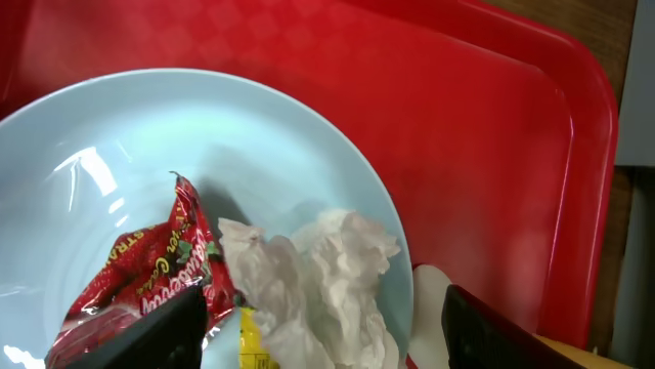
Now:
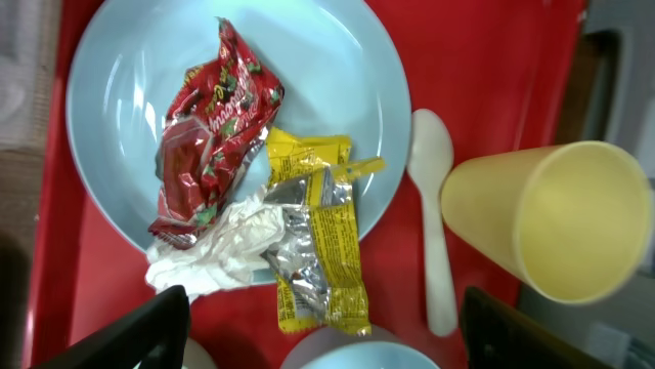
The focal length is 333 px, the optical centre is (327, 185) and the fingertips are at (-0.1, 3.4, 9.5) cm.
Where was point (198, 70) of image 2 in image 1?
[134, 240]
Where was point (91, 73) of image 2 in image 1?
out of view
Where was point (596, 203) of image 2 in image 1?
out of view
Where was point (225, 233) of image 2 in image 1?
out of view
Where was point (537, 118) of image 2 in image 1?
[570, 272]
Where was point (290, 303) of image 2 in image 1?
out of view
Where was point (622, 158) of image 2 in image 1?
out of view
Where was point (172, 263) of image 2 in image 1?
out of view
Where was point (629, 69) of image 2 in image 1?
out of view
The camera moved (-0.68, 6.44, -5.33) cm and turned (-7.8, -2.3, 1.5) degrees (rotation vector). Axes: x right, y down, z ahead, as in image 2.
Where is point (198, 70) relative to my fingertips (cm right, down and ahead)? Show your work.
In image 1: (134, 240)
Lens distortion: small
Without the rotation = (134, 240) rotated by (7.8, 2.3, -1.5) degrees = (155, 198)
Disparity in y = 198 - 70 = 128 px
Pixels from centre = 198 - 185 = 13 px
Depth = (focal length * move down - pixels from centre * move ahead) / disparity = (333 * 6.44 - 13 * (-5.33)) / 128 = (2144.52 - (-69.29)) / 128 = 2213.81 / 128 = 17.3 cm
Right of the camera = (x - centre x) * depth / focal length = (198 - 327) * 17.3 / 333 = -6.7 cm
Down from the camera = (y - centre y) * depth / focal length = (70 - 185) * 17.3 / 333 = -6.0 cm
Offset = (right, down, depth) - fingertips = (-6.7, -6.0, 17.3) - (-0.1, 3.4, 9.5) = (-6.6, -9.4, 7.8) cm
Would closing now pinch that exact spot? no
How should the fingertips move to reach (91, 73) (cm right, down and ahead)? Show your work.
In image 1: out of view, so can't triangulate
Depth ~ 17.4 cm
Right of the camera ~ -12.5 cm
Down from the camera ~ -6.0 cm
Offset = (right, down, depth) - fingertips = (-12.5, -6.0, 17.4) - (-0.1, 3.4, 9.5) = (-12.4, -9.4, 7.9) cm
Would closing now pinch that exact spot? no
